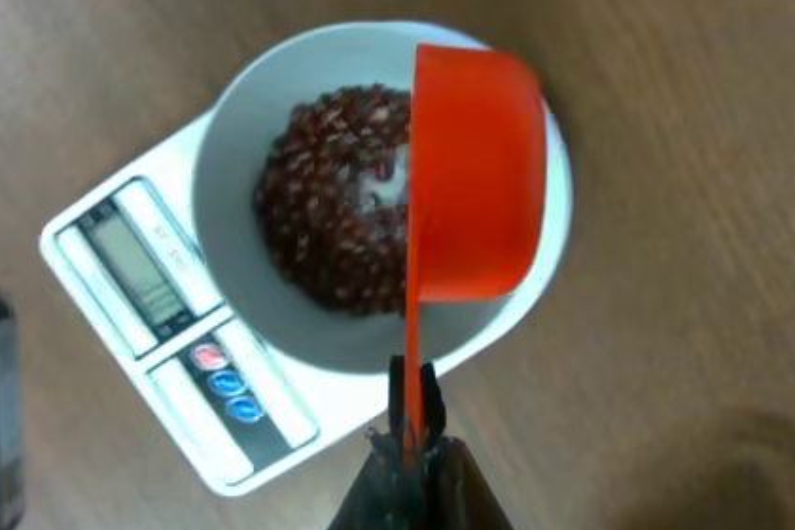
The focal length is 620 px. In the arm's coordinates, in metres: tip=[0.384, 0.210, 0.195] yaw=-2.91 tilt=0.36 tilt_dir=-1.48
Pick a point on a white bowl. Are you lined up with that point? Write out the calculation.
White bowl: at (228, 203)
Where the gripper would land: (410, 298)
Gap right in the picture ≈ -0.069 m
Gap up in the picture ≈ 0.039 m
Picture right, in the arm's axes = (cos(yaw), sin(yaw)) = (cos(-2.91), sin(-2.91)) = (-0.973, -0.230)
Picture up, in the arm's axes = (-sin(yaw), cos(yaw)) = (0.230, -0.973)
Move = gap right * picture right + gap up * picture up = -0.069 * (-0.973, -0.230) + 0.039 * (0.230, -0.973) = (0.076, -0.022) m
New position = tip + move = (0.384, 0.210) + (0.076, -0.022) = (0.460, 0.188) m
Distance to move = sqrt(0.076^2 + (-0.022)^2) = 0.079 m
Lined up (within 0.02 m)? 0.079 >= 0.02, so no
